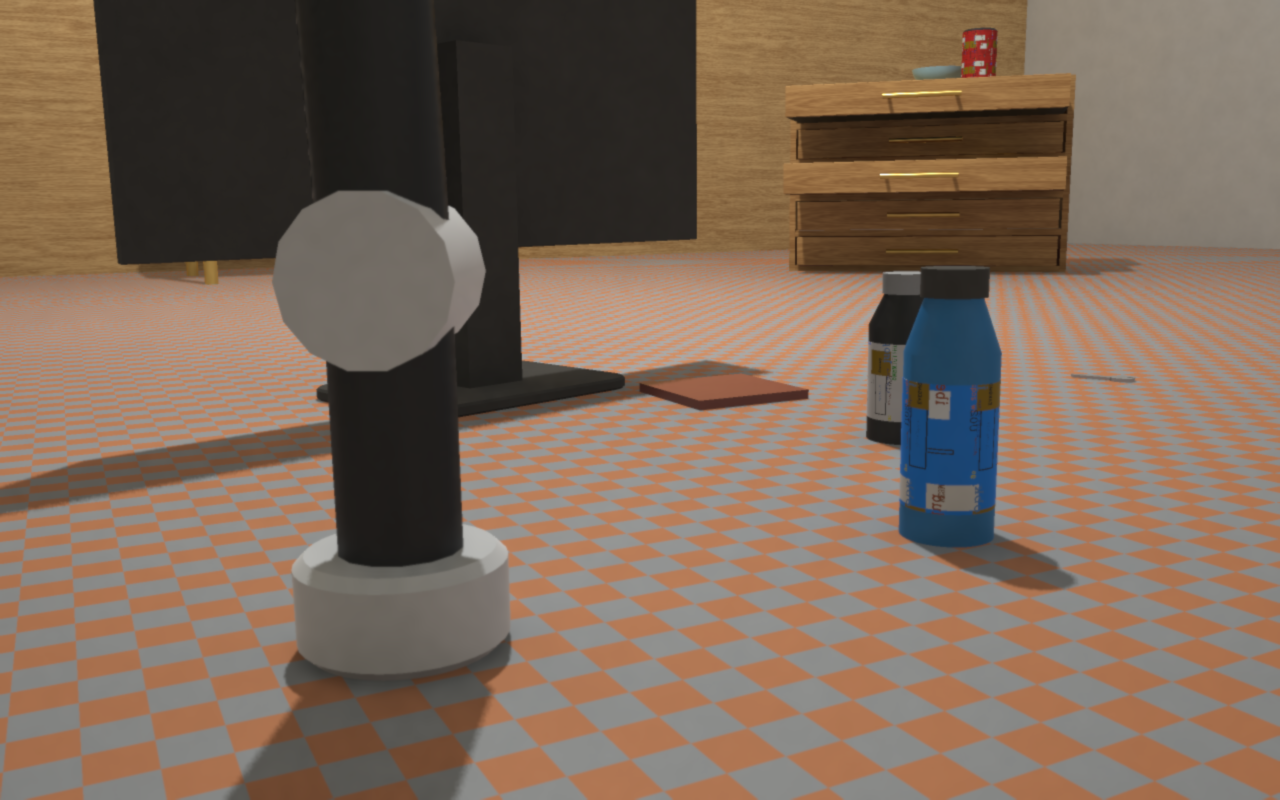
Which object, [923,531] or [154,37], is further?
[154,37]

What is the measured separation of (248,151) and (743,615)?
0.531 meters

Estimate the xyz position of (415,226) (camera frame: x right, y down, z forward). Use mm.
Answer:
(-69, -53, 340)

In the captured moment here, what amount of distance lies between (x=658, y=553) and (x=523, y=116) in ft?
1.798

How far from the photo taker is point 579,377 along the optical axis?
3.093ft

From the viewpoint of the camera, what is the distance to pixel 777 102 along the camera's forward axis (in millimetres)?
3761

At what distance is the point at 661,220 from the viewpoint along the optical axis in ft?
3.504

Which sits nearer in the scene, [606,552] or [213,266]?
[606,552]

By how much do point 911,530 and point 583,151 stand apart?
1.915ft

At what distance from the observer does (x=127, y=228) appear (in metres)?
0.714

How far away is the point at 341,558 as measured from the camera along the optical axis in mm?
379

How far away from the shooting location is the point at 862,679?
1.180 feet

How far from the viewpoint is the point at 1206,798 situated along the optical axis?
28.5 cm

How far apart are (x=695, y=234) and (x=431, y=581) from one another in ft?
2.586

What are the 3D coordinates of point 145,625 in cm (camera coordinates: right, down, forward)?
(-18.6, 8.5, 41.5)

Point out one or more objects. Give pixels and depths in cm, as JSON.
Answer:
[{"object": "key", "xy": [1110, 378], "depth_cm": 95.0}, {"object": "tile", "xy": [723, 391], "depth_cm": 87.7}]

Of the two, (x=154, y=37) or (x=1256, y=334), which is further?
(x=1256, y=334)

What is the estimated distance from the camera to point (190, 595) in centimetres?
44.7
